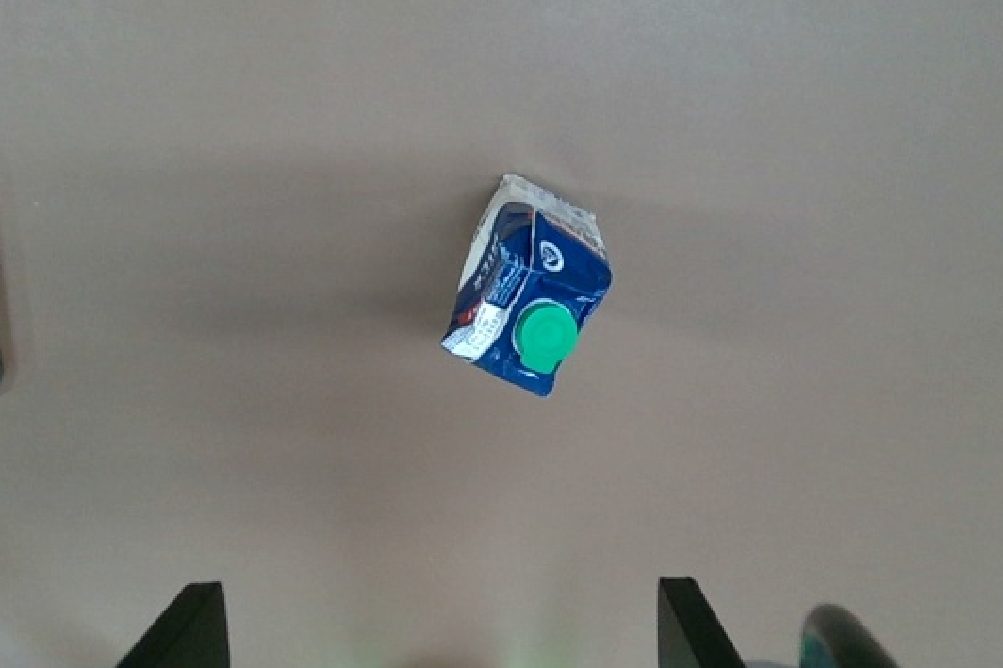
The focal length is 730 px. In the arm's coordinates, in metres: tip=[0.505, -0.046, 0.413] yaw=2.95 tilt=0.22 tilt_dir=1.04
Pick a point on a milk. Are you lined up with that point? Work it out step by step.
Milk: pixel (528, 283)
Going straight down, the gripper lands at: (495, 309)
Gap right in the image ≈ 0.017 m
Gap up in the image ≈ 0.012 m
Image right, in the arm's axes = (cos(yaw), sin(yaw)) = (cos(2.95), sin(2.95)) = (-0.982, 0.190)
Image up, in the arm's axes = (-sin(yaw), cos(yaw)) = (-0.190, -0.982)
Move = gap right × image right + gap up × image up = 0.017 × (-0.982, 0.190) + 0.012 × (-0.190, -0.982) = (-0.019, -0.009) m
New position = tip + move = (0.505, -0.046) + (-0.019, -0.009) = (0.486, -0.055) m
Distance to move = √((-0.019)² + (-0.009)²) = 0.021 m
Lined up (within 0.02 m)? 0.021 ≥ 0.02, so no
